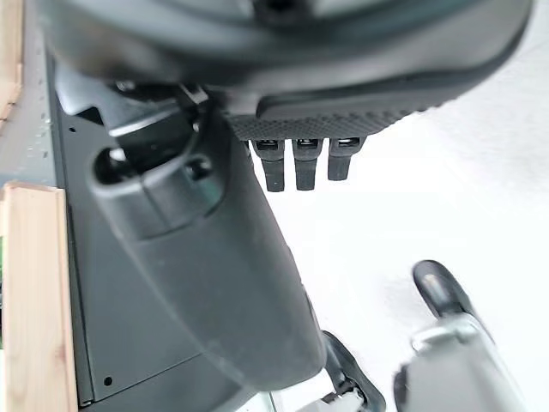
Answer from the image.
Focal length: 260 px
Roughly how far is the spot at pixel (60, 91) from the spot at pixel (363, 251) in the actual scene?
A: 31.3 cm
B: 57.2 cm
B

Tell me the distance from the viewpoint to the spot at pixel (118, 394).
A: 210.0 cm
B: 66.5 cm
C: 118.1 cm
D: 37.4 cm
D

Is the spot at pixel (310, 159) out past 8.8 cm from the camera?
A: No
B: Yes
B

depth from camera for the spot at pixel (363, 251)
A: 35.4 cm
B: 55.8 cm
B

